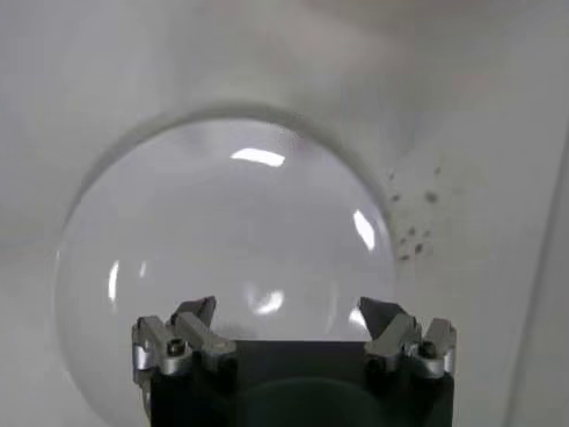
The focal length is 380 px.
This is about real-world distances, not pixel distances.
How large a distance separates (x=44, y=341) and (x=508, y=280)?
0.482m

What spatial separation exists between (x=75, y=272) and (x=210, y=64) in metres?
0.226

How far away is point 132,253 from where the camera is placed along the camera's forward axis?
0.345m

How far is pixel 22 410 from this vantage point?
0.336 meters

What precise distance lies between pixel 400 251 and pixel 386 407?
11.34 inches

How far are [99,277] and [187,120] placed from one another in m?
0.166

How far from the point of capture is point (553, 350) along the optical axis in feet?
1.346

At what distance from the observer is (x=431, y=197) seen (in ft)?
1.339

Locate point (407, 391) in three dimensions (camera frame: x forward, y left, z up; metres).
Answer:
(0.141, -0.045, -0.066)

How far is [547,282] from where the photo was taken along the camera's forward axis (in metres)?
0.434

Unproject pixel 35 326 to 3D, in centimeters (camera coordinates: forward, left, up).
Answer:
(33.4, 22.7, -10.3)

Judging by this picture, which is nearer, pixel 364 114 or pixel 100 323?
pixel 100 323

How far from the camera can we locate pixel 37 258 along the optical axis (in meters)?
0.332

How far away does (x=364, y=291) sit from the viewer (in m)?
0.395

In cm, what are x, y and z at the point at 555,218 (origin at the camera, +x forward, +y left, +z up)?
(43.9, -30.7, -0.6)

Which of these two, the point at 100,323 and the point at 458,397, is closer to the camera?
the point at 100,323

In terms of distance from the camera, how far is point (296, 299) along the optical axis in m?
0.382

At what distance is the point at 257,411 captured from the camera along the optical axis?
0.123 m

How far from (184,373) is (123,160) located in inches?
9.17

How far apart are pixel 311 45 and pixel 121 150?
0.683 ft
